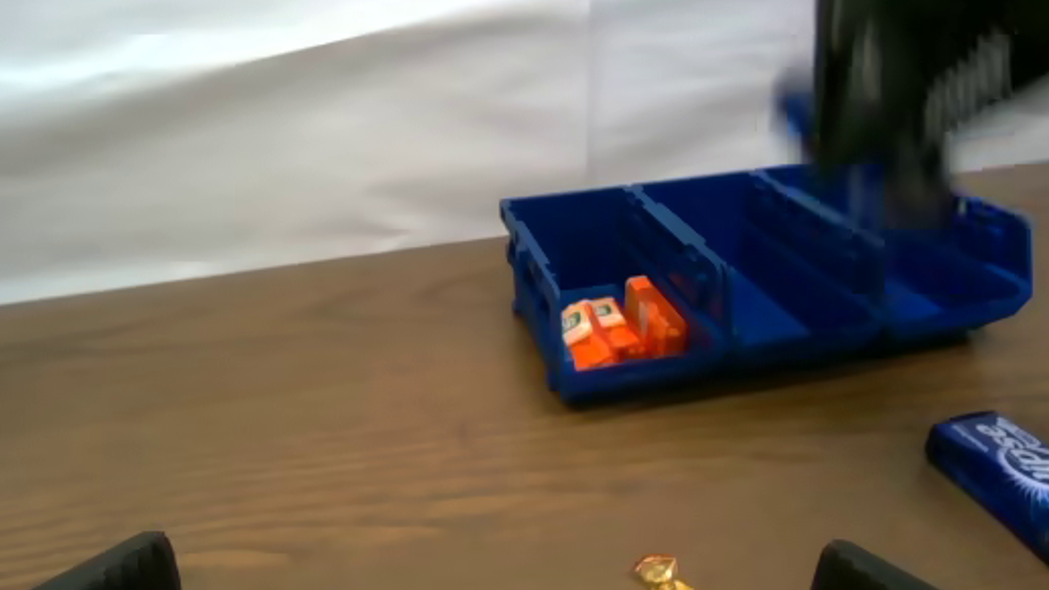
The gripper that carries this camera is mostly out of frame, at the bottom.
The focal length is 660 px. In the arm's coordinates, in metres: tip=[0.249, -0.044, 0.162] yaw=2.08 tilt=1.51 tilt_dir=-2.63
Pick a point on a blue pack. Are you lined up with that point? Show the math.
Blue pack: pixel (1033, 485)
Spot straight below the gripper: below the image
Error right in the image ~ 0.225 m
Error up in the image ~ 0.163 m
Image right, in the arm's axes = (cos(yaw), sin(yaw)) = (cos(2.08), sin(2.08)) = (-0.487, 0.873)
Image up, in the arm's axes = (-sin(yaw), cos(yaw)) = (-0.873, -0.487)
Move = error right * image right + error up * image up = 0.225 * (-0.487, 0.873) + 0.163 * (-0.873, -0.487) = (-0.252, 0.117) m
Goal = tip + move = (0.249, -0.044) + (-0.252, 0.117) = (-0.003, 0.073) m
Distance to move = sqrt((-0.252)**2 + 0.117**2) = 0.278 m
Lined up (within 0.02 m)? 0.278 >= 0.02, so no
